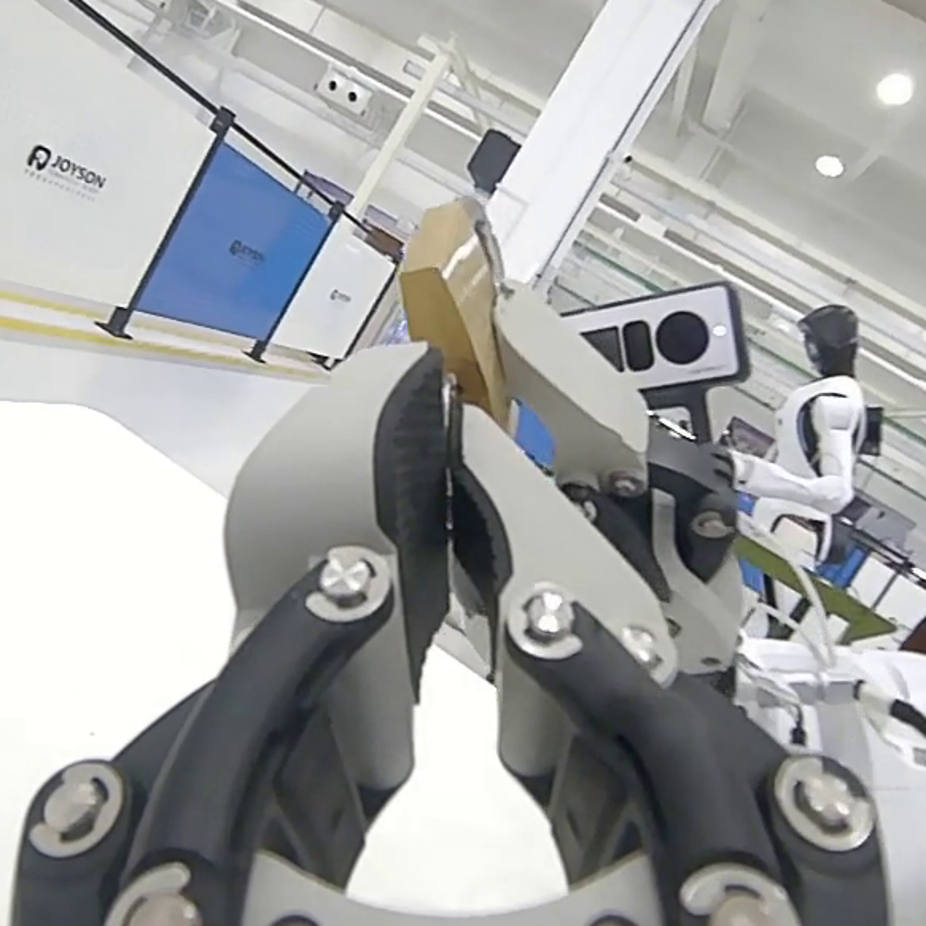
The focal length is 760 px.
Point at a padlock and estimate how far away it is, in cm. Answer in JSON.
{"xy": [454, 307], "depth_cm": 13.7}
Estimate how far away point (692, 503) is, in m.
0.172
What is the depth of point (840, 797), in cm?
7.0
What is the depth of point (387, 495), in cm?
10.2
